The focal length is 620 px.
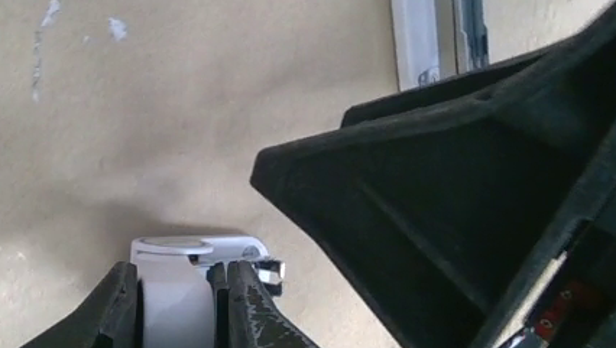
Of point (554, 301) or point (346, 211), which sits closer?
point (554, 301)

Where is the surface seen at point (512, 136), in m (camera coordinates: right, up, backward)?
(0.039, 0.007, -0.129)

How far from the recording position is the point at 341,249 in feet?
0.542

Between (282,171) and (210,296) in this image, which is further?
(282,171)

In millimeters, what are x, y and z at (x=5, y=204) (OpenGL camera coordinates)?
(-91, -9, -176)

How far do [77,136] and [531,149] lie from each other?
0.130 metres

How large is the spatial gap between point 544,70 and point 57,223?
14.5 centimetres

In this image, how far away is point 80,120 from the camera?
0.187 m

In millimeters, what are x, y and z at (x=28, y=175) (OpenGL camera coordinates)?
(-85, 0, -179)

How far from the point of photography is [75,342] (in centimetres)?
8.9

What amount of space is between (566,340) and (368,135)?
60mm

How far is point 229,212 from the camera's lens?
0.231 meters

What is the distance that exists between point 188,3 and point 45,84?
56 millimetres

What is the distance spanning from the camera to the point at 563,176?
0.126 m

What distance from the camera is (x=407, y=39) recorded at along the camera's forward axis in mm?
262

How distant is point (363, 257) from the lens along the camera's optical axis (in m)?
0.162

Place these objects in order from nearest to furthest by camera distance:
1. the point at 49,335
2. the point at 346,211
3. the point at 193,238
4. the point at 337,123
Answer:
the point at 49,335, the point at 346,211, the point at 193,238, the point at 337,123

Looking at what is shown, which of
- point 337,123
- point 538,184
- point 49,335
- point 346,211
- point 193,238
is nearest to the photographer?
point 49,335

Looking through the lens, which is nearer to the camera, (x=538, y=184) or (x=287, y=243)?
(x=538, y=184)

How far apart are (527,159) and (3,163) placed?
0.459ft

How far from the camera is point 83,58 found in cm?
18.4

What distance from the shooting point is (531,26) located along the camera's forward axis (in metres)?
0.332

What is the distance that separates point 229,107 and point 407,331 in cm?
10.7
